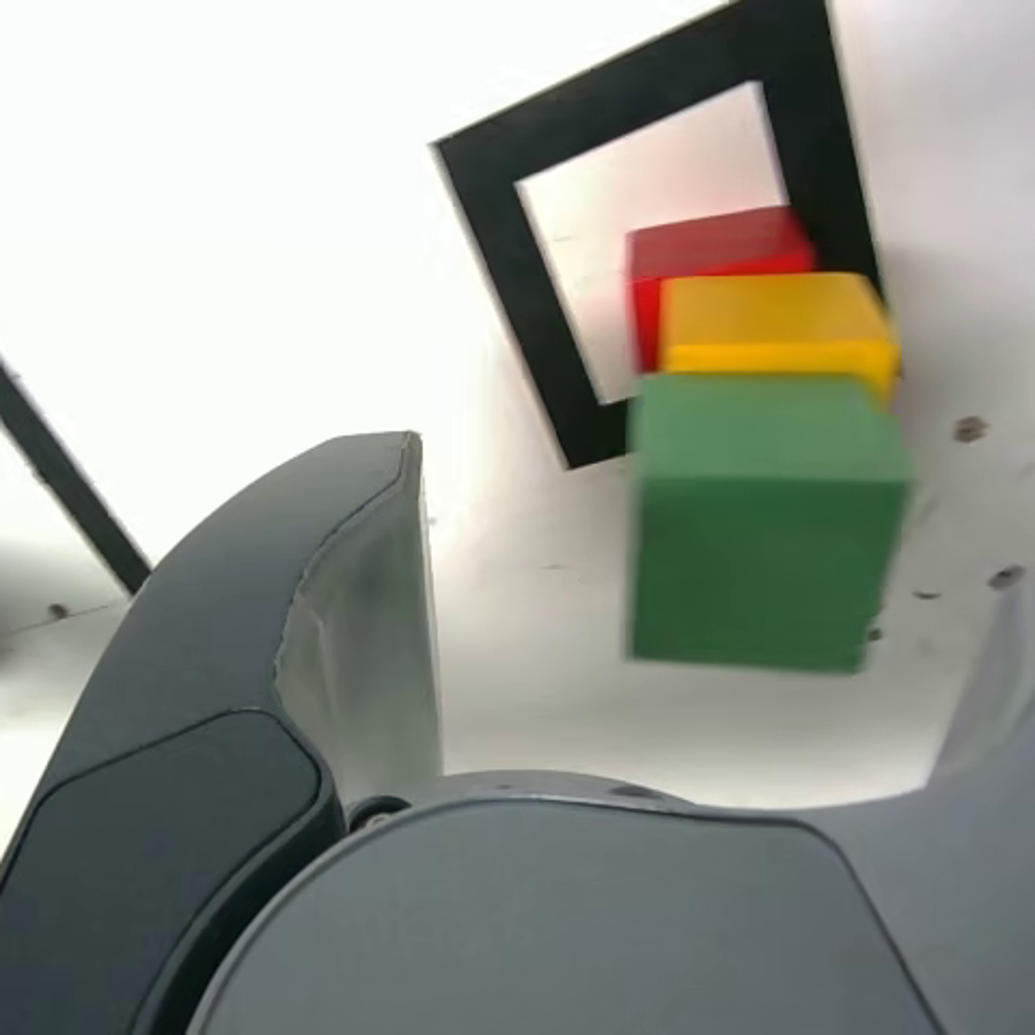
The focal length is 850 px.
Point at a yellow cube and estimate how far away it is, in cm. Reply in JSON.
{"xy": [790, 322], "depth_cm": 16.1}
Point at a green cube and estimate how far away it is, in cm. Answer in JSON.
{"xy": [770, 475], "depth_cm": 13.0}
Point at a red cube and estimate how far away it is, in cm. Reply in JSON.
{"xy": [760, 238], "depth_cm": 19.8}
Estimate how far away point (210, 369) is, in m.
0.279
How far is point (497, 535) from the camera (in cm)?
29.1
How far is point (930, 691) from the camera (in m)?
0.287
